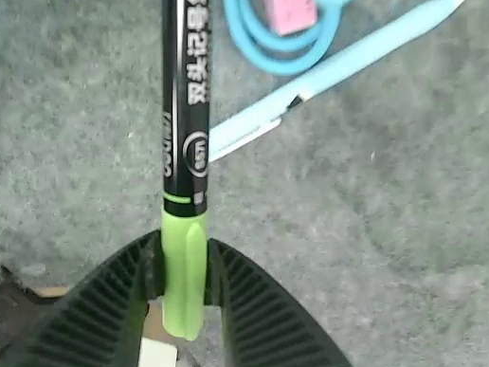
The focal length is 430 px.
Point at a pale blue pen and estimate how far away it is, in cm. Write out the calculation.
Pixel: (261, 117)
Endpoints: (328, 59), (341, 81)
Apparent span = √((341 - 328)² + (81 - 59)²) = 26 px
True span ≈ 1.1 cm
Distance = focal length · true span / apparent span = 430 · 1.1 / 26 = 18.2 cm
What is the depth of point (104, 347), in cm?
8.7
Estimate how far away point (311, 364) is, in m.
0.083
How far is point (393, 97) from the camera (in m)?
0.195
